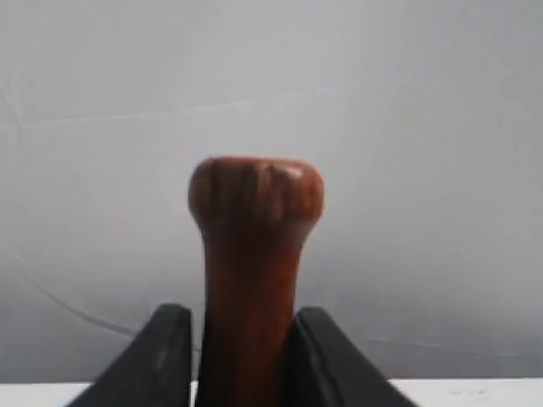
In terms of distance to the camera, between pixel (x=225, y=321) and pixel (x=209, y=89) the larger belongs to pixel (x=209, y=89).
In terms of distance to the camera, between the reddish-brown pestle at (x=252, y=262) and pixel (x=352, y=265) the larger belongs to pixel (x=352, y=265).
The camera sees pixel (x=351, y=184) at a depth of 19.3 inches.
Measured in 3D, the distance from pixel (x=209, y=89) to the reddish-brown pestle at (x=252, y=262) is 14.8 inches.
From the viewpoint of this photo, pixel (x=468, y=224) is 20.0 inches away.
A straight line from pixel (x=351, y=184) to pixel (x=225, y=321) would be 15.5 inches long.
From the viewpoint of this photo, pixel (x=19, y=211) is 18.7 inches away.
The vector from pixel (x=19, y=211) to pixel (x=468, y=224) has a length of 13.6 inches.
